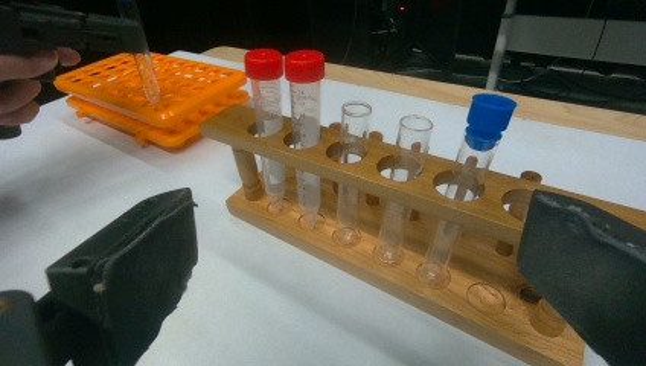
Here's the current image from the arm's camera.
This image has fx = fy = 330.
Which direction, right or left, gets the blue cap located at <492, 105> over to the orange rack located at <200, 86>? Format: JSON
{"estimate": "left"}

Which direction, right or left, gets the orange rack located at <200, 86> over to the red cap located at <303, 61>? Format: JSON
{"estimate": "right"}

Does moving the orange rack located at <200, 86> to where the blue cap located at <492, 105> is mean moving it farther from the camera or closer to the camera? Format: JSON
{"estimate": "closer"}

Is the gripper opening of 3 centimetres wide enough to fit around the red cap located at <303, 61>? Format: JSON
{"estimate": true}

Is the blue cap located at <492, 105> thinner than 3 centimetres in width? Format: JSON
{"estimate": true}

Depth from the camera, the red cap located at <303, 61> as reference: is the orange rack located at <200, 86> farther or closer? Format: JSON
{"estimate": "farther"}

